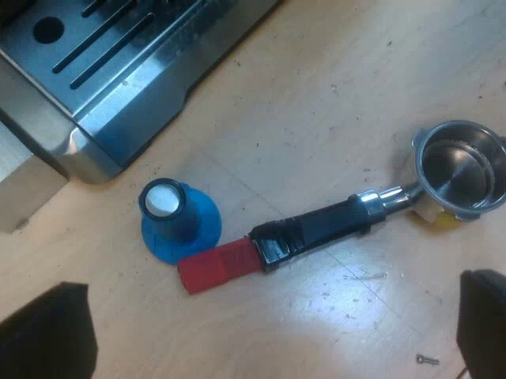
What should the robot do to move the metal holder seen at (460, 168) to where the blue tamper seen at (178, 217) is? Give the distances along the camera's left/right, up/down and forward/back. -> Left 16.7 cm, down 2.9 cm, back 5.2 cm.
Is a finger opening of 3.6 cm too small for the blue tamper? (Y/N) -> Y.
Given that the small screw won't move, must the blue tamper go left or right to reach it? -> Right.
Picture-wise, does getting the small screw to the metal holder seen at (460, 168) require moving it down or up? -> Up.
